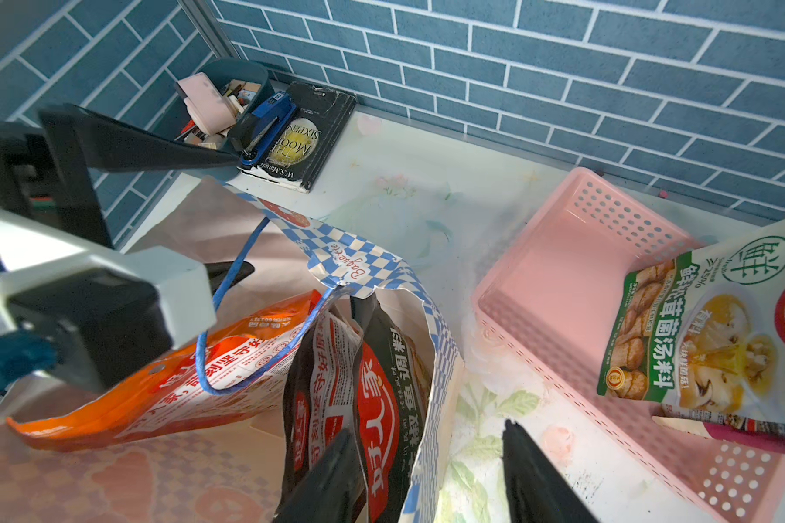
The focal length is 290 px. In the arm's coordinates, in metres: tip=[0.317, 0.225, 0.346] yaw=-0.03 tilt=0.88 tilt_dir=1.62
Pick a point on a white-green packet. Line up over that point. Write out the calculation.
White-green packet: pixel (725, 326)
Going straight down, the gripper lands at: (445, 415)
Gap right in the picture ≈ 0.264 m
Gap up in the picture ≈ 0.076 m
Picture right, in the arm's axes = (cos(yaw), sin(yaw)) = (cos(-0.03), sin(-0.03)) = (1.000, -0.030)
Picture up, in the arm's axes = (-sin(yaw), cos(yaw)) = (0.030, 1.000)
Move = gap right × picture right + gap up × picture up = 0.264 × (1.000, -0.030) + 0.076 × (0.030, 1.000) = (0.266, 0.068) m
New position = tip + move = (0.317, 0.225) + (0.266, 0.068) = (0.583, 0.293) m
Length of the move = √(0.266² + 0.068²) = 0.275 m
Lined up before moving (within 0.02 m)? 0.275 ≥ 0.02, so no
